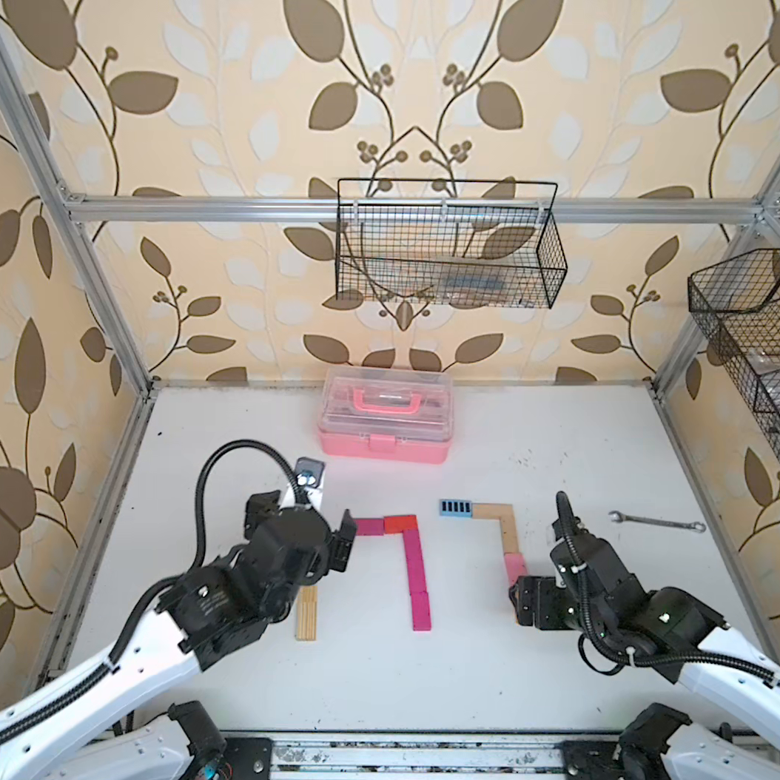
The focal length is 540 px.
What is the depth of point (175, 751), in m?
0.618
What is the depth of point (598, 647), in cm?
58.1
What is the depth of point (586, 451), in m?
1.109
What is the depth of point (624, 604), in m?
0.594
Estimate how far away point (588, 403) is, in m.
1.230
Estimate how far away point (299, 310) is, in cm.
111.4
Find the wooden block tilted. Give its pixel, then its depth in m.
(307, 604), 0.898 m
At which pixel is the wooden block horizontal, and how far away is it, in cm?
(502, 511), 102.0 cm
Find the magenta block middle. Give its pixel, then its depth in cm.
(414, 550), 97.0 cm
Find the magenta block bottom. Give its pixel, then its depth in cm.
(422, 616), 88.9 cm
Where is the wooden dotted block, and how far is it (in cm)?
(510, 539), 98.0 cm
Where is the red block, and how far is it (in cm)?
(396, 525), 99.3 cm
